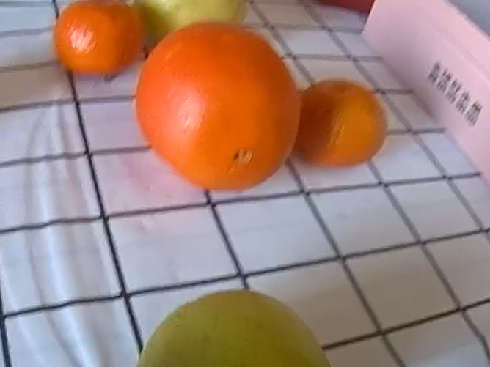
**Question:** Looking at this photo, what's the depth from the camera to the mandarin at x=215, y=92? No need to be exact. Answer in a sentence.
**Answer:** Its depth is about 19 centimetres.

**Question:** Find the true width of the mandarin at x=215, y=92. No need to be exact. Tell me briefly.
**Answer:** 7 centimetres wide.

